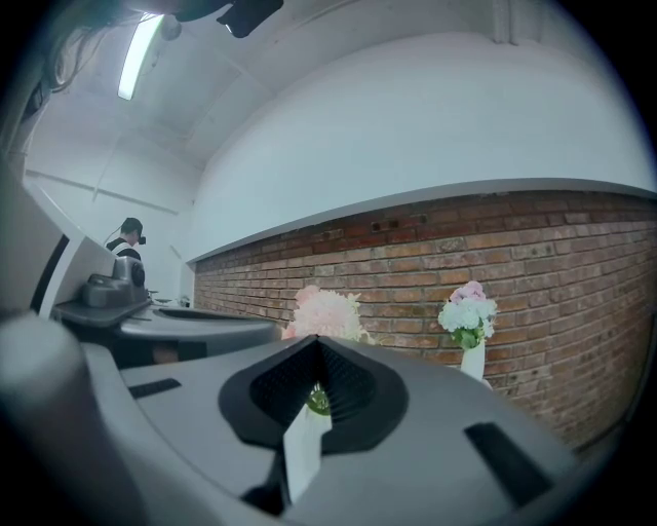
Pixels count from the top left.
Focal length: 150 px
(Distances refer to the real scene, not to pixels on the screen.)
range the point at (449, 216) to the point at (225, 202)	59.2 in
depth of the point at (342, 148)	23.8 in
depth difference (the point at (225, 202) farther than the point at (366, 227))	19.4 in
